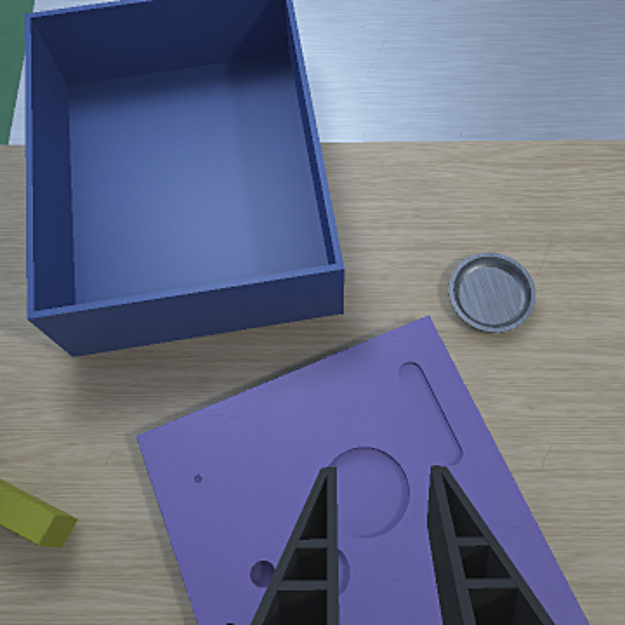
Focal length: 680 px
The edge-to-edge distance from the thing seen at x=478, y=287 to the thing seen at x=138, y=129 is 7.2cm.
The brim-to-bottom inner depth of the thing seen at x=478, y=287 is 0.7cm.
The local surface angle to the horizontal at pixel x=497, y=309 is 0 deg.
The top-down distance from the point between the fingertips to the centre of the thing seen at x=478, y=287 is 18.7cm.
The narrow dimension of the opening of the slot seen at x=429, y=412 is 1.6cm.
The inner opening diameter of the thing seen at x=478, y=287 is 5.2cm.
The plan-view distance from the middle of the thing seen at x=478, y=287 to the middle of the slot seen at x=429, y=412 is 9.6cm.
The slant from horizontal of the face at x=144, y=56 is 90 deg.
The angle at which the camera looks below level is 69 deg.
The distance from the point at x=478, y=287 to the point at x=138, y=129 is 27.9cm.
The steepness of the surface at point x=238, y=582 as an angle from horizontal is 0 deg.
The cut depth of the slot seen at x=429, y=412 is 0.4cm.
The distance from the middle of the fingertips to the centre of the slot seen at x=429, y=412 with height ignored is 9.1cm.
